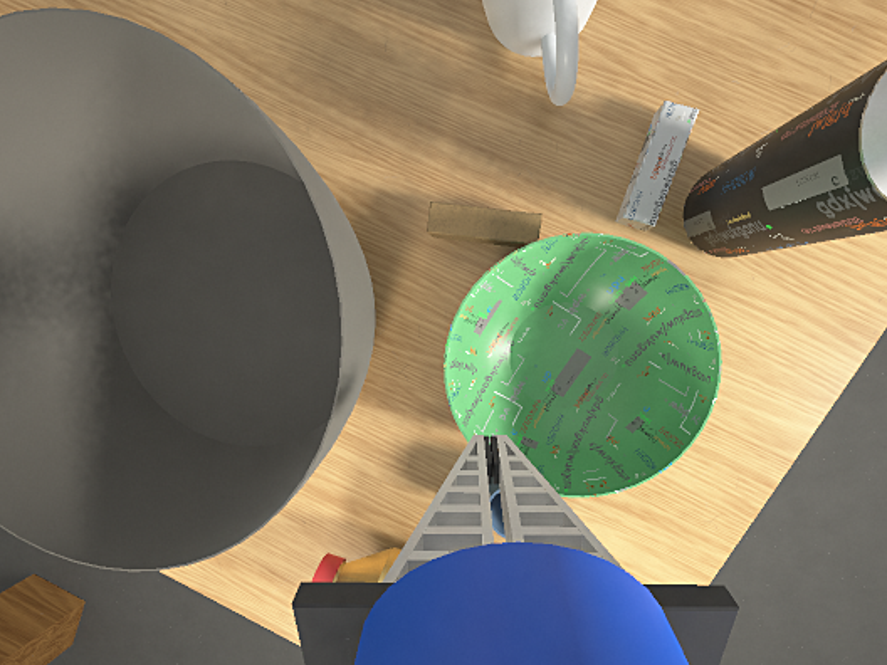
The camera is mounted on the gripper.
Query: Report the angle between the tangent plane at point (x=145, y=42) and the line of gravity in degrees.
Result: 4
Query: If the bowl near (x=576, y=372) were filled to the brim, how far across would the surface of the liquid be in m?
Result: 0.14
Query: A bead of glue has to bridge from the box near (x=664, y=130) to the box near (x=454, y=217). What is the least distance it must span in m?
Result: 0.05
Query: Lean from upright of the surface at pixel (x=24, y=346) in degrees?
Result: 13
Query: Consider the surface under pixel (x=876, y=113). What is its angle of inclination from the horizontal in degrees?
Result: 46
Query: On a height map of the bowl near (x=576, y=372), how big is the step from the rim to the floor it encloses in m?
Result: 0.06
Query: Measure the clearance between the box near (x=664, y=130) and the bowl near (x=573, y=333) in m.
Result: 0.03
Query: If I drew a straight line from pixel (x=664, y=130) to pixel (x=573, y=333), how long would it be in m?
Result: 0.12
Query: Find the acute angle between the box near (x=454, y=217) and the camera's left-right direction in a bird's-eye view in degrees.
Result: 7
